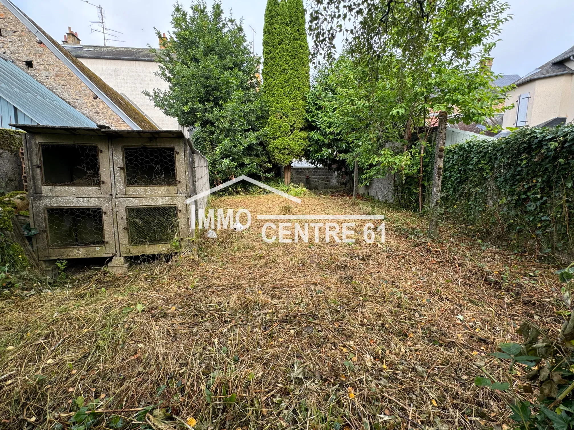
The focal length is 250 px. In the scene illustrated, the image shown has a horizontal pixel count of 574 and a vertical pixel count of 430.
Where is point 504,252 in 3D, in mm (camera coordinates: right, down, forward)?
(2918, 507, 3338)

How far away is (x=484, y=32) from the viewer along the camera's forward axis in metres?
3.82

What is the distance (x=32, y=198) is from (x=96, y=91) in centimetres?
501

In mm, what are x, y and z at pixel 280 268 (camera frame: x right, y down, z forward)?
(-74, 647, 2996)

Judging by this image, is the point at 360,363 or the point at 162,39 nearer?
the point at 360,363

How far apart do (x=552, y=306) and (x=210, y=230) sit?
434 centimetres

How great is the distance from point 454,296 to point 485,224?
2.14m

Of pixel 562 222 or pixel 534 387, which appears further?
pixel 562 222

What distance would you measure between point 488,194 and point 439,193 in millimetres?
803

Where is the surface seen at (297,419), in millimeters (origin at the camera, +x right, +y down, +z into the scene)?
(54, 1054, 1281)

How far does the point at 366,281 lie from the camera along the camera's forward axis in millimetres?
2643

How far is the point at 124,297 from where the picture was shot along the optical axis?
234 cm

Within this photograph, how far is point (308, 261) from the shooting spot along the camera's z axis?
3.23 metres

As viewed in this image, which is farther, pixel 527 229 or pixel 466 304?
pixel 527 229

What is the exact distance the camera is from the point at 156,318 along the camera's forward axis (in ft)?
6.72

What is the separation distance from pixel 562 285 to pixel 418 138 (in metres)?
4.56

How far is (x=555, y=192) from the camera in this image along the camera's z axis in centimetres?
289

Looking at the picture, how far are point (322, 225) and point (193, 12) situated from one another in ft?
31.4

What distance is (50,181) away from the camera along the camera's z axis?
314cm

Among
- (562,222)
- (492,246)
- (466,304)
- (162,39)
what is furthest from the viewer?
(162,39)

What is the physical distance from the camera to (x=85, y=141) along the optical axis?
2854mm

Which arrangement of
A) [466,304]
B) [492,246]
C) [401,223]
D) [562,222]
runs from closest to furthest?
[466,304]
[562,222]
[492,246]
[401,223]

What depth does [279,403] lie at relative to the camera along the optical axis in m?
1.36
